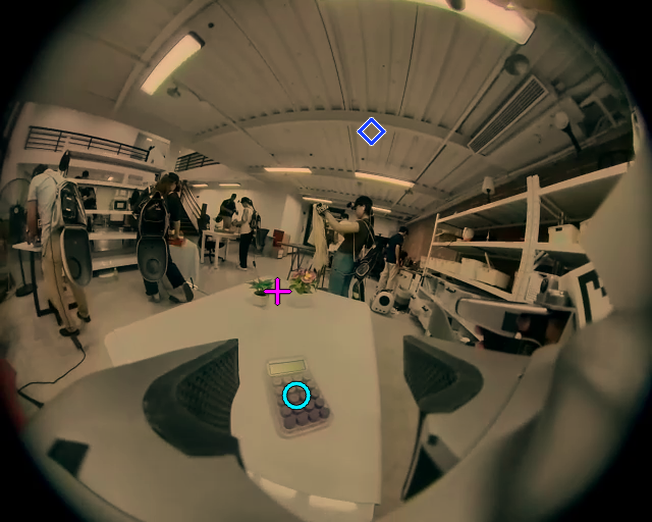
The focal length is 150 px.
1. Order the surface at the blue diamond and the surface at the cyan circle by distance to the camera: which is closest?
The surface at the cyan circle
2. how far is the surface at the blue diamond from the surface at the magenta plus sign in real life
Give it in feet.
9 ft
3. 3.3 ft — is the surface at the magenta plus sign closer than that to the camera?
Yes
